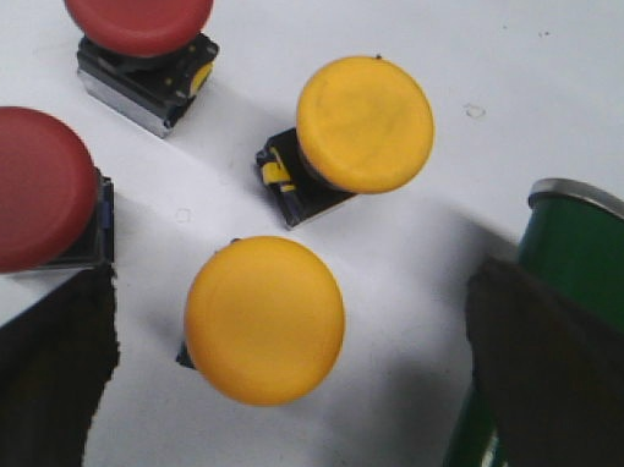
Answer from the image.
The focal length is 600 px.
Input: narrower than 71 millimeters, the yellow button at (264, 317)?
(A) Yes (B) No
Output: A
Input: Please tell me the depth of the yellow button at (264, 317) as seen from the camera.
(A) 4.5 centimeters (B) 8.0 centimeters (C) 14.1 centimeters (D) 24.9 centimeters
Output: C
